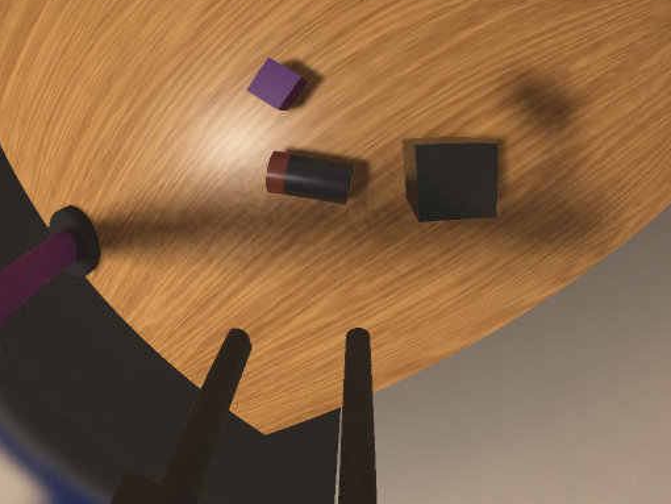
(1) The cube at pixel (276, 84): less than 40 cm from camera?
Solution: yes
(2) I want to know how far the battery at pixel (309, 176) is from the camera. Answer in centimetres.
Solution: 21.2 cm
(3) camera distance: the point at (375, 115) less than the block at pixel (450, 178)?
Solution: no
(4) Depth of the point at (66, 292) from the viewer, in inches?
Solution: 55.3 in
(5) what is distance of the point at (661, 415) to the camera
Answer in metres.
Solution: 0.177 m
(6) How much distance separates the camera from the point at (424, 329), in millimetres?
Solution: 299 mm
